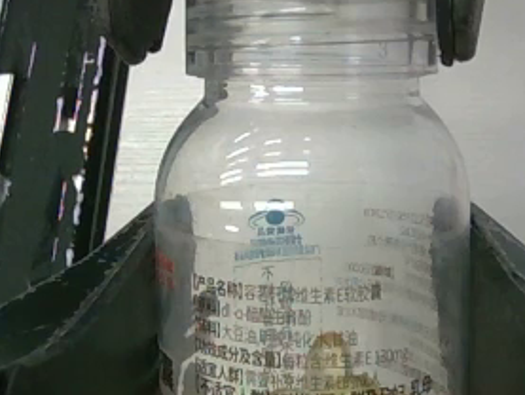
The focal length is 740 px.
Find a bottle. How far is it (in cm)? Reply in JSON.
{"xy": [315, 190], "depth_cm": 9.7}
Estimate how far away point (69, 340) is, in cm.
7.9
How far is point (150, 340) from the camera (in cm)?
11.1
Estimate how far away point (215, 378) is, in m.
0.100
